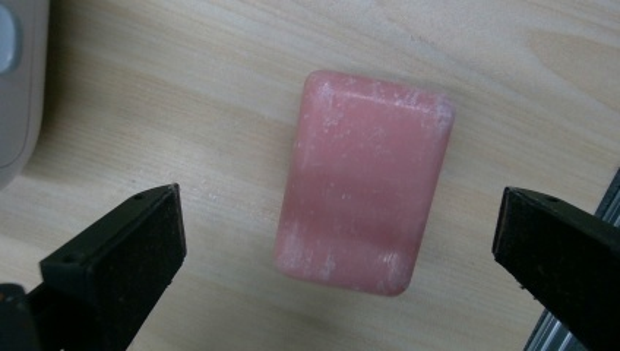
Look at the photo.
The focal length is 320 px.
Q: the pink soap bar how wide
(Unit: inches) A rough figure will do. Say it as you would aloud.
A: Two inches
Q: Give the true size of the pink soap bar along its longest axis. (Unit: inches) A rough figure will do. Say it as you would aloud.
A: Three inches
